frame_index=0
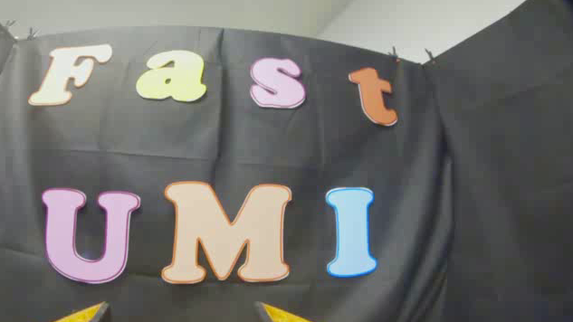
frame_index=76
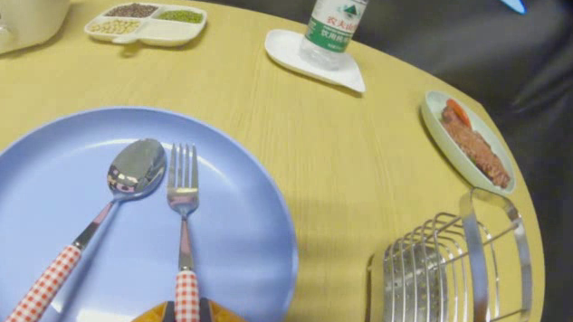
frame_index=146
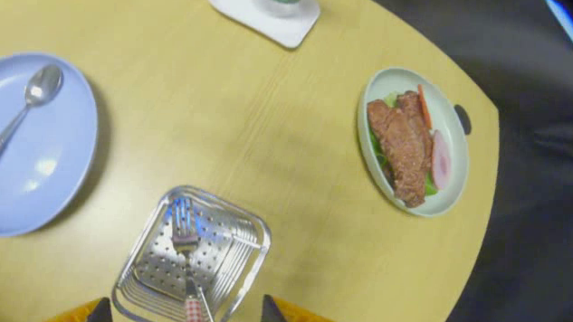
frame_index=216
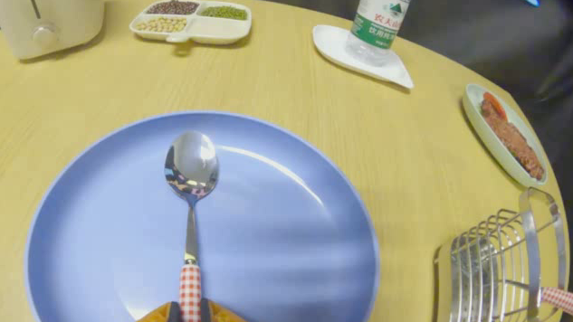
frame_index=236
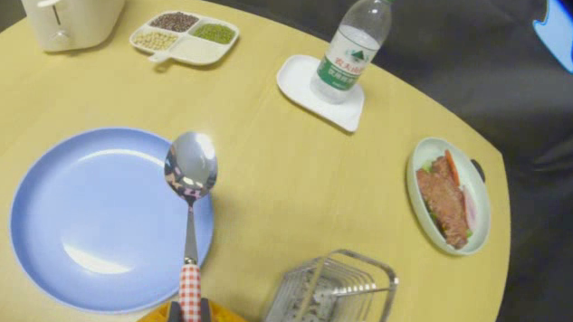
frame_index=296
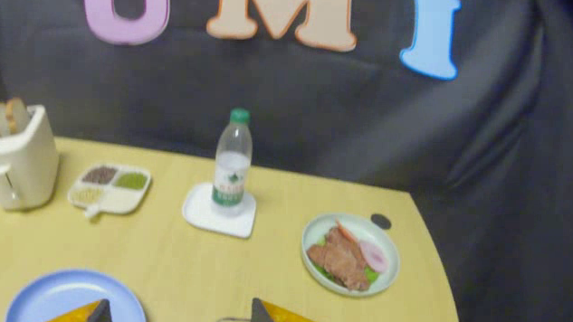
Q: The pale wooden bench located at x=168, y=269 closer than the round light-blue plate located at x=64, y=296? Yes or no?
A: No.
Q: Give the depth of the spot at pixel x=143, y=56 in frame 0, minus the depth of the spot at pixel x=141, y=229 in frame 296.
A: 473mm.
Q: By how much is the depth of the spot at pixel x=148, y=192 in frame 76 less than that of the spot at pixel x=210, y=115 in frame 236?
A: 182mm.
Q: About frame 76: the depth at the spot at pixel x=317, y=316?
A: 170mm.
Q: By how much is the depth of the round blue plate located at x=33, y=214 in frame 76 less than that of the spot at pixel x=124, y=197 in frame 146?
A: 110mm.
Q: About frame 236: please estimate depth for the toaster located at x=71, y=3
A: 273mm.
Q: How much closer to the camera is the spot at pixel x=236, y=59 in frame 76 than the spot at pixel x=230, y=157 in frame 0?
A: 498mm.
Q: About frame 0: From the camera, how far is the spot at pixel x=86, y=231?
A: 626mm.
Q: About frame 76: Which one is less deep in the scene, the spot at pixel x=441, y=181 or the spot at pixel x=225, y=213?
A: The spot at pixel x=225, y=213.
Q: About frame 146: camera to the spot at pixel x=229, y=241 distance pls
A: 267mm.
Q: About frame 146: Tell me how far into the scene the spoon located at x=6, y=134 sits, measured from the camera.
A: 199mm.
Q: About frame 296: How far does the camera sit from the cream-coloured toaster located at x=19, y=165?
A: 361mm.
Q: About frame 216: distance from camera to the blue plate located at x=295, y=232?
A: 185mm.
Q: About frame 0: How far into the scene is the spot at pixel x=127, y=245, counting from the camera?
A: 644mm.
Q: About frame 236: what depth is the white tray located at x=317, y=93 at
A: 434mm.
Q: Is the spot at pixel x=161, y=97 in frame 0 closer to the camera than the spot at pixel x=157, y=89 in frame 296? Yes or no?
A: No.
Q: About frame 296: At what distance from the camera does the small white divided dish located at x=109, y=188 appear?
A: 510mm.
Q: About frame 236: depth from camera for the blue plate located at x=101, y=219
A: 241mm.
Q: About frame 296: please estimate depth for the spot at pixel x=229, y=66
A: 643mm.
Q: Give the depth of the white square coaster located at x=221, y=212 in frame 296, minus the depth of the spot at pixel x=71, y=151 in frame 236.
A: 279mm.
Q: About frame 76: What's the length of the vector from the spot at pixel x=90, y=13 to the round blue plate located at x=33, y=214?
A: 418mm.
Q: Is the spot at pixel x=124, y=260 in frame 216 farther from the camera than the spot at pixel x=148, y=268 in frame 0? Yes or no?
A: No.
